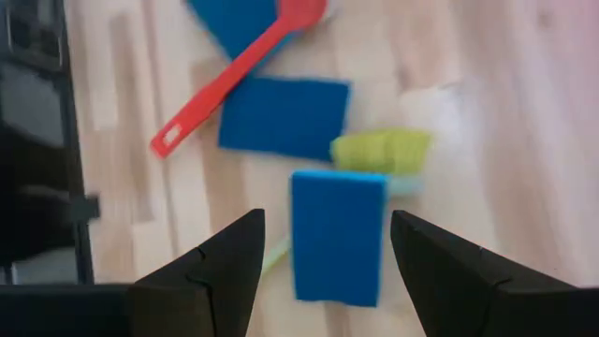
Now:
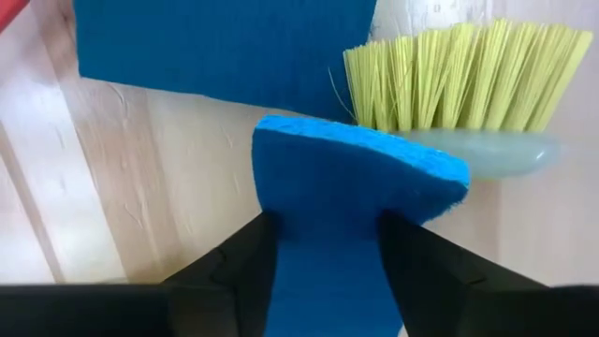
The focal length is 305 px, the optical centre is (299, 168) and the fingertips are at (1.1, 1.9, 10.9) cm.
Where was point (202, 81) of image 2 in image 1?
[270, 148]
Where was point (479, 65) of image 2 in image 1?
[390, 147]
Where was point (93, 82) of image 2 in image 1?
[219, 151]
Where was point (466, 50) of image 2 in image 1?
[385, 140]
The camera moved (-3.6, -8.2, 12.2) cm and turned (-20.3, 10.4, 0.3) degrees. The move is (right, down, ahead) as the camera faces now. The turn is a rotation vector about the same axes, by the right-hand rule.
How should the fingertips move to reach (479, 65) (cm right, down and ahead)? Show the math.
In image 1: (390, 147)
Lens distortion: small
With the camera's turn undone = (390, 147) rotated by (20.3, -10.4, -0.3) degrees = (337, 33)
Shift in x = 337 - 479 = -142 px
Pixels from centre = 337 - 299 = 38 px
Depth = (focal length * move right - pixels from centre * move ahead) / shift = (305 * (-3.6) - 38 * 12.2) / (-142) = (-1098 - 463.6) / (-142) = -1561.6 / (-142) = 11.0 cm
Right of the camera = (x - centre x) * depth / focal length = (479 - 299) * 11.0 / 305 = 6.5 cm
Down from the camera = (y - centre y) * depth / focal length = (65 - 168) * 11.0 / 305 = -3.7 cm
From the fingertips = (right, down, depth) - fingertips = (6.5, -3.7, 11.0) - (1.1, 1.9, 10.9) = (5.4, -5.6, 0.1) cm
Is that point where the fingertips would close? no
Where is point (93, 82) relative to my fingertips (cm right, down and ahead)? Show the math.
In image 1: (219, 151)
Lens distortion: small
With the camera's turn undone = (219, 151) rotated by (20.3, -10.4, -0.3) degrees = (144, 30)
Shift in y = 30 - 82 = -52 px
Pixels from centre = 30 - 168 = -138 px
Depth = (focal length * move down - pixels from centre * move ahead) / shift = (305 * (-8.2) - (-138) * 12.2) / (-52) = (-2501 - (-1683.6)) / (-52) = -817.4 / (-52) = 15.7 cm
Right of the camera = (x - centre x) * depth / focal length = (93 - 299) * 15.7 / 305 = -10.6 cm
Down from the camera = (y - centre y) * depth / focal length = (82 - 168) * 15.7 / 305 = -4.4 cm
From the fingertips = (right, down, depth) - fingertips = (-10.6, -4.4, 15.7) - (1.1, 1.9, 10.9) = (-11.7, -6.3, 4.8) cm
Is that point where the fingertips would close? no
